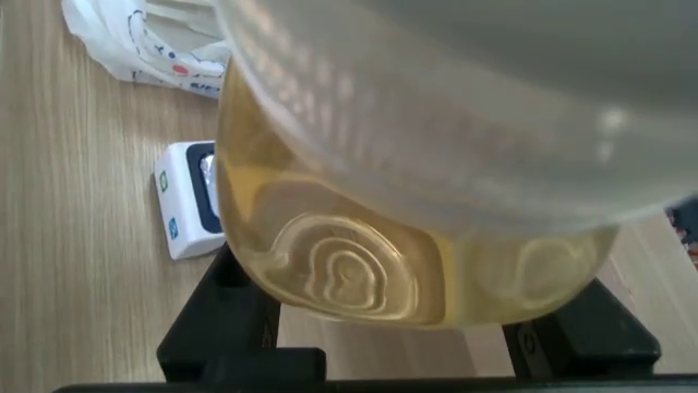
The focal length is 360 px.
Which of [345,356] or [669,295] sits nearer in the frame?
[669,295]

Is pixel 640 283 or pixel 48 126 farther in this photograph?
pixel 48 126

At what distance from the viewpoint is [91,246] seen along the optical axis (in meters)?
0.290

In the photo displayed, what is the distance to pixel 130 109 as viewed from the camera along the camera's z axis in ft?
1.162

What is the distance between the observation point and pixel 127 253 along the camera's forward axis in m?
0.303

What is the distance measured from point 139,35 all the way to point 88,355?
26.5cm

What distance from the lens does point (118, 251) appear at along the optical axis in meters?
0.300

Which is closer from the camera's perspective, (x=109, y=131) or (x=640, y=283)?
(x=640, y=283)

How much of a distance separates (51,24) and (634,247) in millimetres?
544

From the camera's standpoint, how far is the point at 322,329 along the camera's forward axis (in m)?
0.376

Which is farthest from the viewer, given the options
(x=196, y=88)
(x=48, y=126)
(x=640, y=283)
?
(x=196, y=88)

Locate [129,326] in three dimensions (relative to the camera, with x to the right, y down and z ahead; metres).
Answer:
(-0.175, 0.105, 0.284)

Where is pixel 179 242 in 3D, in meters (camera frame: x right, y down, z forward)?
(-0.141, 0.040, 0.299)

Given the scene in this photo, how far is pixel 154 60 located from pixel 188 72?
1.17 inches

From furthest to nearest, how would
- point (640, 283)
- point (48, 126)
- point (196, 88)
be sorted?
1. point (196, 88)
2. point (48, 126)
3. point (640, 283)

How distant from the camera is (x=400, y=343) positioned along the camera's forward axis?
44.1 centimetres

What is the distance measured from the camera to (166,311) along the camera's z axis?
30.4cm

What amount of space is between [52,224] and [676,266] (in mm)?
517

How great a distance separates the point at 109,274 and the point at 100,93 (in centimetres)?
17.7

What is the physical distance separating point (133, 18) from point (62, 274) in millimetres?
223

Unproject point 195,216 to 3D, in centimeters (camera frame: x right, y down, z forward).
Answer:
(-12.5, 1.7, 29.3)

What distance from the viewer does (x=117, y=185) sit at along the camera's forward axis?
0.320 meters

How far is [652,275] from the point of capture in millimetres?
264
